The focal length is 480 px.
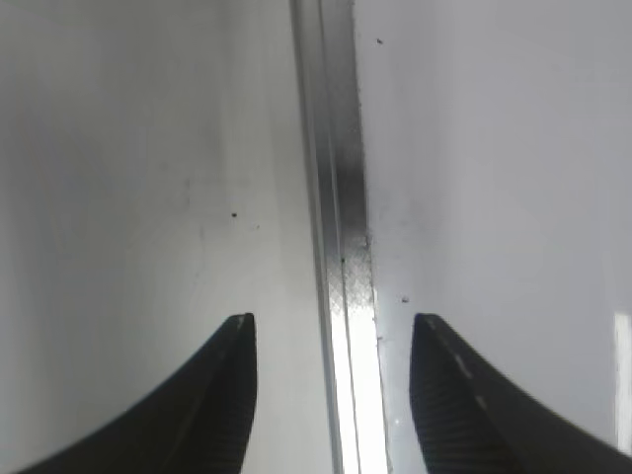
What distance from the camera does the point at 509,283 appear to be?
0.618 ft

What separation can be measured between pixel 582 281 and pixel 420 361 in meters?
0.116

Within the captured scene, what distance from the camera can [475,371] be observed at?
89mm

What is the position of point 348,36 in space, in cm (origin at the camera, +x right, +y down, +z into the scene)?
(1.1, -6.4, 17.0)

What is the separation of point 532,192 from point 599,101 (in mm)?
41

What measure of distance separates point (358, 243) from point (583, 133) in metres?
0.094

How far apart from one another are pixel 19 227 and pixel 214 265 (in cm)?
6.8

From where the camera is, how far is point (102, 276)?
0.579 ft

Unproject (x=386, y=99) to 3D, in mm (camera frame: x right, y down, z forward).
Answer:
(25, -44, 175)

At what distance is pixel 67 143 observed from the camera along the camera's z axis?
0.557 feet

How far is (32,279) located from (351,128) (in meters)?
0.126

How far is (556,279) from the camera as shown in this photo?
19.0 centimetres

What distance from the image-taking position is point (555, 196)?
0.186 m

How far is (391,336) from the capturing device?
186 mm

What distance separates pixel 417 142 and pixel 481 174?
2.7 centimetres

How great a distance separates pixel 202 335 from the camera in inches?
7.18

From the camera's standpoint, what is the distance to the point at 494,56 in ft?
0.577

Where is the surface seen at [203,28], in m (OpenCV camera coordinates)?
(-0.039, -0.066, 0.168)
